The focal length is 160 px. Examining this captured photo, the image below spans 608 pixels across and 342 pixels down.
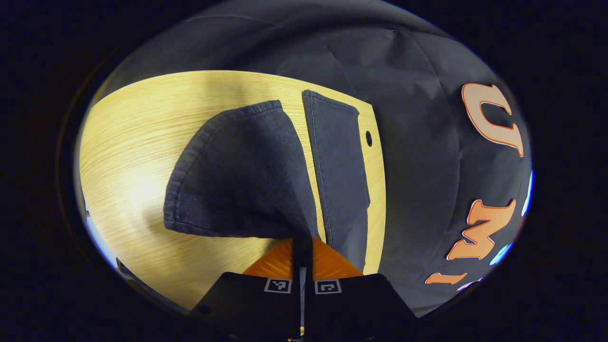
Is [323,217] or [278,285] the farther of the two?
[323,217]

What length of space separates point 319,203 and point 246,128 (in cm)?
19.0

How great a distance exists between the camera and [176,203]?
0.352 ft

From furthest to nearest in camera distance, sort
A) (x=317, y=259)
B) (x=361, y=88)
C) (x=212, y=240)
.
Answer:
(x=361, y=88)
(x=212, y=240)
(x=317, y=259)

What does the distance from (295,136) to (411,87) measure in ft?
1.91

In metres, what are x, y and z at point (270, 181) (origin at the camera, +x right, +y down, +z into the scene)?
(-0.040, 0.010, 0.181)

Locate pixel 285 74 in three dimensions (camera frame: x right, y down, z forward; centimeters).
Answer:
(-8.7, -52.8, 56.4)

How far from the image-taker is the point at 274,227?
0.17 metres

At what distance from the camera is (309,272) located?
0.08 m

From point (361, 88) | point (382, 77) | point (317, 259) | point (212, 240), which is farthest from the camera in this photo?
point (361, 88)

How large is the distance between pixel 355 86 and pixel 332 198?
1.904ft

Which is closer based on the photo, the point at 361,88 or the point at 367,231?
the point at 367,231

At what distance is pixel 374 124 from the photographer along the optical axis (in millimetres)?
550

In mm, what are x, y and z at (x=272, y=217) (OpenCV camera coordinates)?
(-38, 59, 174)

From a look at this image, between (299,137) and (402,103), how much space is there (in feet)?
1.75

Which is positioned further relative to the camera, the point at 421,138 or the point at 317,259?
the point at 421,138

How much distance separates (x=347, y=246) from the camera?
0.35 metres

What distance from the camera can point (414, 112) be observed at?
43.6cm

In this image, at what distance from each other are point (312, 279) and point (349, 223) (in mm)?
304

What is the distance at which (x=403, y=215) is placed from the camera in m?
0.57

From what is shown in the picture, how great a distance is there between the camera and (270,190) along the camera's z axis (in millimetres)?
180

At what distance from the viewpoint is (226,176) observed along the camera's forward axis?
5.82 inches

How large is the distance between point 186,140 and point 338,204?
0.983ft
